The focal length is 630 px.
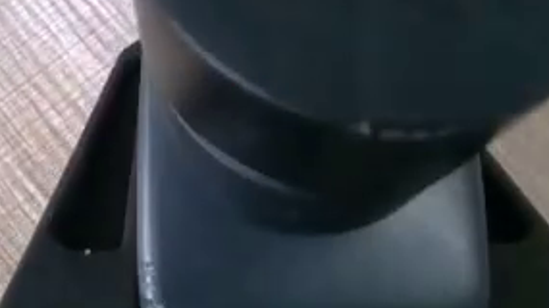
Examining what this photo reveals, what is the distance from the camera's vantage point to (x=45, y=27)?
181mm

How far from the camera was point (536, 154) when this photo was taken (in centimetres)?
20.5

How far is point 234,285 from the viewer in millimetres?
70

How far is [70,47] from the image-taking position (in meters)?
0.181

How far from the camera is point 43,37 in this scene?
180 millimetres

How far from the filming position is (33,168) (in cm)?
17.0

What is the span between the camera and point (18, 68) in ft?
0.578

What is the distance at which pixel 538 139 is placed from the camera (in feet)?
0.679

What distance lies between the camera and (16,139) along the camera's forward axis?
17.1 cm
